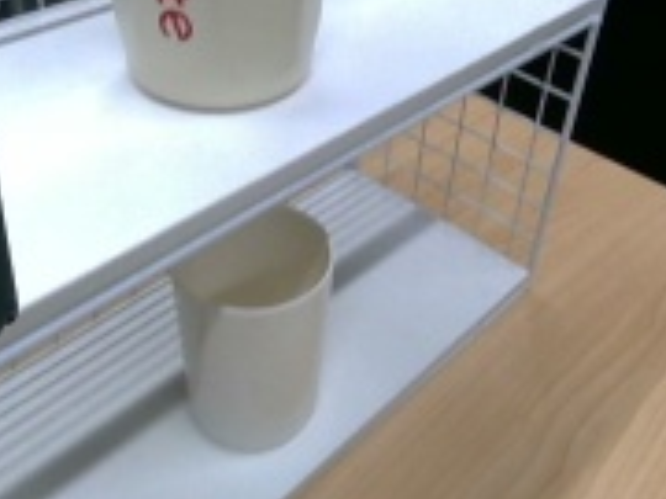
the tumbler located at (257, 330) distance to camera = 33.9 cm.
